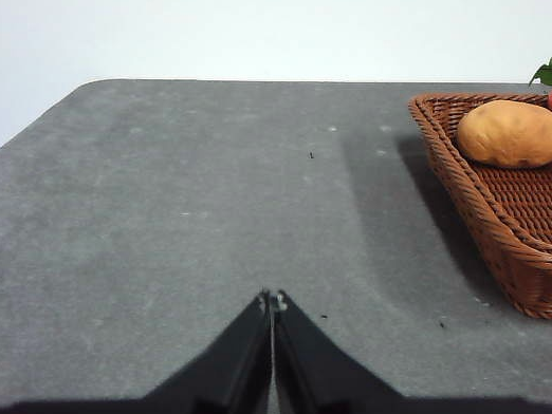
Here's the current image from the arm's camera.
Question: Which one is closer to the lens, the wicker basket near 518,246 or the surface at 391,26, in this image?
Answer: The wicker basket near 518,246

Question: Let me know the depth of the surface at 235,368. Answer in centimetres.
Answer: About 8.8 centimetres

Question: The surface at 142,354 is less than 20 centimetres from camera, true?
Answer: No

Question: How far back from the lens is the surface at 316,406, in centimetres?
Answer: About 7.5 centimetres

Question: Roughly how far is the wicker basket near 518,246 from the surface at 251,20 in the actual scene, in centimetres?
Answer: About 54.0 centimetres

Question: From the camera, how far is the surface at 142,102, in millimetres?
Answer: About 646 millimetres

